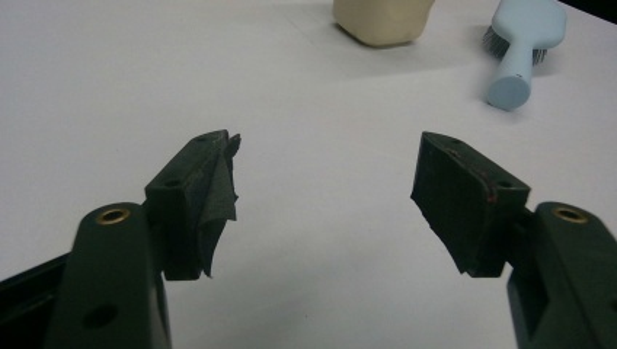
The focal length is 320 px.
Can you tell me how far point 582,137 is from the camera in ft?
0.835

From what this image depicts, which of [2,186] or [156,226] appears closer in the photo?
[156,226]

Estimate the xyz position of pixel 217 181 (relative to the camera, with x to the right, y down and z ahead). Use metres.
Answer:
(-0.027, 0.002, 0.092)

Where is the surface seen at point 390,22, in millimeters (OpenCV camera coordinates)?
(77, -144, 296)

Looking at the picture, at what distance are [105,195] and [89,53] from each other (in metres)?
0.155

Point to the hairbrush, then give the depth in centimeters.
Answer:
(524, 47), 29.4 centimeters

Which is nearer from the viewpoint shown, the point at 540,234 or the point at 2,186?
the point at 540,234

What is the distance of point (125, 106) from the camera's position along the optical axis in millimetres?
203

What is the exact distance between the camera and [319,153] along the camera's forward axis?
0.647 feet

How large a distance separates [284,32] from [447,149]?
27.0 centimetres

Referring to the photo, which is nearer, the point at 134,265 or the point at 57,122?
the point at 134,265

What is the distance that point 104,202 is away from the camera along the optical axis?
151mm

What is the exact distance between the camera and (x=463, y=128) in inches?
9.39

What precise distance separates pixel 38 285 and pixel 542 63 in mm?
454

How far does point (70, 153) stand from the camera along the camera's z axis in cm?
17.0

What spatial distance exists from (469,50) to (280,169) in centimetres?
29.2

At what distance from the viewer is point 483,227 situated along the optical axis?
0.077 m

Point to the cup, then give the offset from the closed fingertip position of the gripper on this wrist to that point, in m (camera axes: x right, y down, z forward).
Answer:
(381, 21), offset (0.063, -0.139, 0.186)

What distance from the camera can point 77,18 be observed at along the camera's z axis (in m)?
0.281
